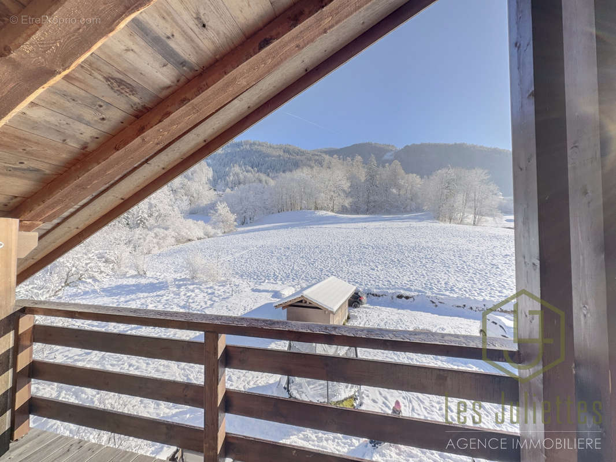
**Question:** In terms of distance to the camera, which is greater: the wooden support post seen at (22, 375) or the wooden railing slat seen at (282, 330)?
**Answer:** wooden support post

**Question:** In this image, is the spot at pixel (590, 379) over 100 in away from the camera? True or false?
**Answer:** false

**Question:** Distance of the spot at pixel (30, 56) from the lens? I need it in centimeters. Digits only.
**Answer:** 104.9

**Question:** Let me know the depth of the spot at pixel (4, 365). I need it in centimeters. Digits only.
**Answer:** 204.8

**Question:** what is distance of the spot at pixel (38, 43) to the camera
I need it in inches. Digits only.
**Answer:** 40.9

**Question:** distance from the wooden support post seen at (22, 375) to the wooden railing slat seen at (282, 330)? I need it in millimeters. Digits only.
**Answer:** 2003

